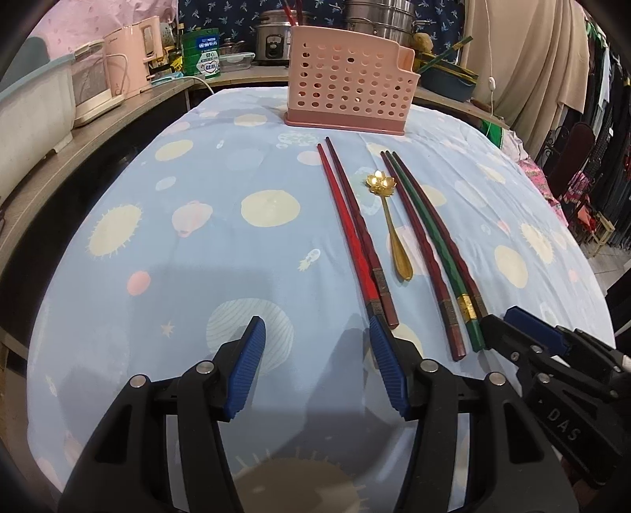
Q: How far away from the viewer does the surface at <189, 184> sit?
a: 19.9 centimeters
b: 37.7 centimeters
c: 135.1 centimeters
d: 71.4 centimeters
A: a
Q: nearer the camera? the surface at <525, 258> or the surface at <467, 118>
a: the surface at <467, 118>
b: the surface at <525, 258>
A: b
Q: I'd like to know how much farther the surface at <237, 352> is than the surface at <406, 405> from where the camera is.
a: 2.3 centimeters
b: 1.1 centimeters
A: a
